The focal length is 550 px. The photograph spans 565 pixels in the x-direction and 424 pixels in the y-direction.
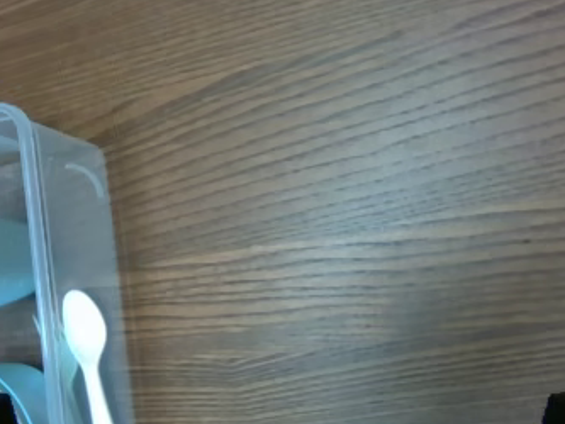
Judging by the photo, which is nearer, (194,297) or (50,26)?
(194,297)

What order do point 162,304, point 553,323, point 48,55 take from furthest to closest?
1. point 48,55
2. point 162,304
3. point 553,323

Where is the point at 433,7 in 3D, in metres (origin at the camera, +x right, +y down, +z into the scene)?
(0.094, -0.127, 0.345)

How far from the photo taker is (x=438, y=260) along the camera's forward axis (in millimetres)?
339

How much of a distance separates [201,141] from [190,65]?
0.179 feet

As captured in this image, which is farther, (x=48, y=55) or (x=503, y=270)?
(x=48, y=55)

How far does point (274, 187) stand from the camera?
367 millimetres

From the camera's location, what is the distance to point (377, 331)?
1.137 ft

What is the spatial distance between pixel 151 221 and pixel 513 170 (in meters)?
0.239

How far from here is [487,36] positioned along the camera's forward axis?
1.105 feet

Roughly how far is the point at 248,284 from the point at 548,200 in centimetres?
19.2

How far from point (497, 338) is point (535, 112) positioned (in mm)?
135

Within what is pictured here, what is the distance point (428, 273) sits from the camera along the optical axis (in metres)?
0.340

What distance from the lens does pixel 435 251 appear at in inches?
13.37

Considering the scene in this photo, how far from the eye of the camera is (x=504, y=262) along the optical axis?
0.329m

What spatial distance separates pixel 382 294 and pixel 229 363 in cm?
11.4

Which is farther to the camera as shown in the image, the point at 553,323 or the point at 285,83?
the point at 285,83

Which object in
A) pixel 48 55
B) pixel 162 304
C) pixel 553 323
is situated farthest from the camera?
pixel 48 55

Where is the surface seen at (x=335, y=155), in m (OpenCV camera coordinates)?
(0.034, -0.037, 0.357)

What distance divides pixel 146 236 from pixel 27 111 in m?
0.140

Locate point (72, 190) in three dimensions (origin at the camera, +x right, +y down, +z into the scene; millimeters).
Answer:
(-136, -14, 354)

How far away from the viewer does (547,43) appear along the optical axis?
32.8cm

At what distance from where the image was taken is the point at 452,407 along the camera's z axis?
1.094 feet
